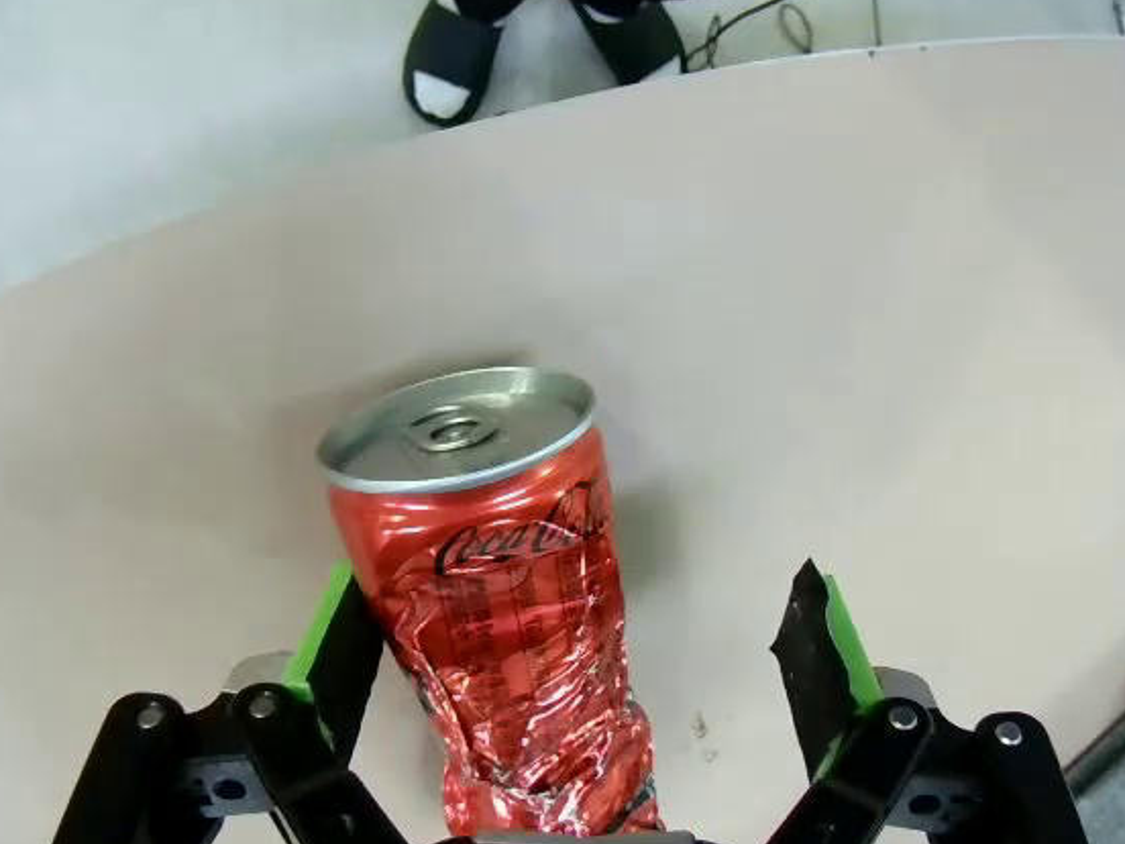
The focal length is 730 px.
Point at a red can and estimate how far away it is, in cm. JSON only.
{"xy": [469, 478], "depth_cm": 10.7}
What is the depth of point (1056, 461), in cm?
20.1
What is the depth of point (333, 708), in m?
0.106
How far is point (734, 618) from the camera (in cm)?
17.8
